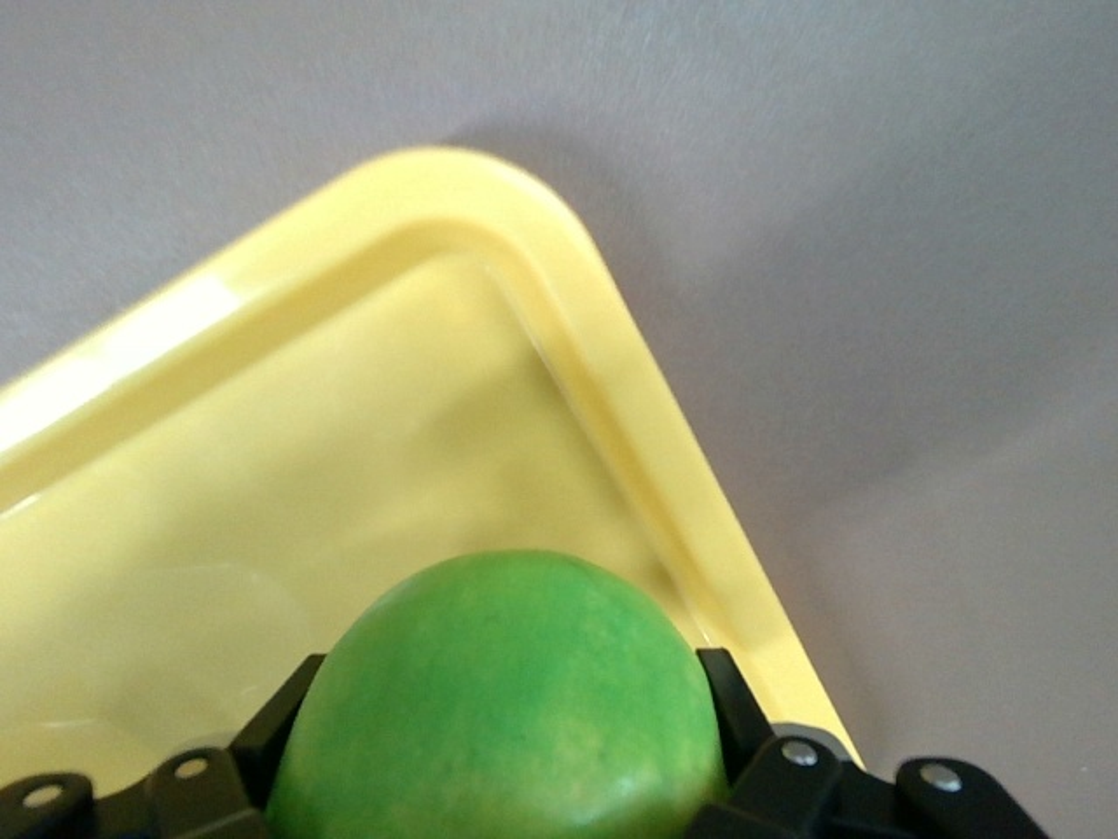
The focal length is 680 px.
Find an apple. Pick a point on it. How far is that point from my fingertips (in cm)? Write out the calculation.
Where the fingertips would meet: at (518, 668), depth ≈ 16.4 cm
Apple: at (514, 694), depth ≈ 10.2 cm
Ahead = object depth − fingertip depth = 10.2 − 16.4 = -6.2 cm
Right of the fingertips ≈ 0.3 cm
Down from the fingertips ≈ -1.9 cm
Distance = √(ahead² + right² + down²) = √((-6.2)² + 0.3² + (-1.9)²) = 6.5 cm
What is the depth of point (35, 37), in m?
0.151
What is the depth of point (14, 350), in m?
0.175
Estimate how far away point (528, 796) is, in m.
0.093
